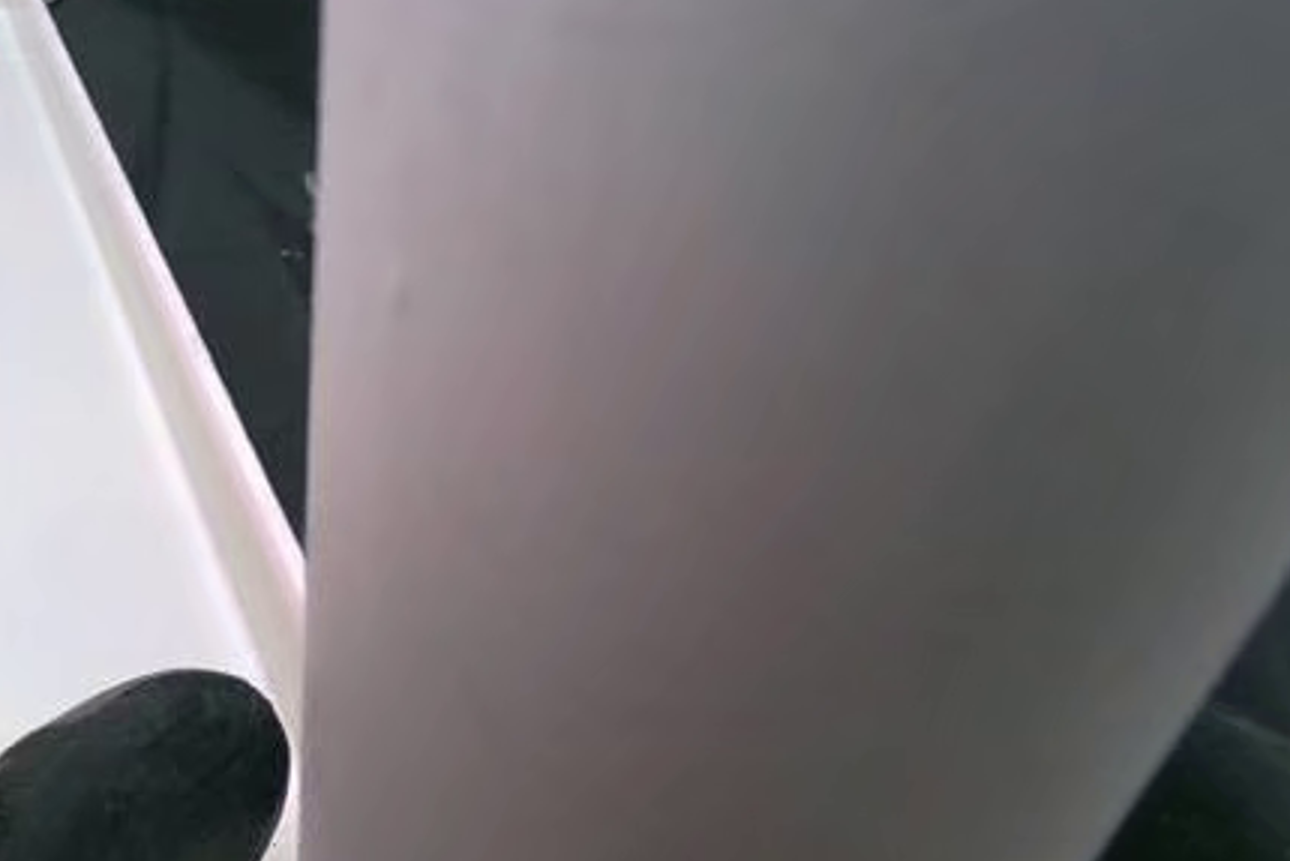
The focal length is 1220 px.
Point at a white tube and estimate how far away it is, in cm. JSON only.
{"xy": [877, 301], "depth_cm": 4.6}
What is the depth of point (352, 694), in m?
0.064
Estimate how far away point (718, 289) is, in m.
0.048
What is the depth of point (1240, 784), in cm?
7.1
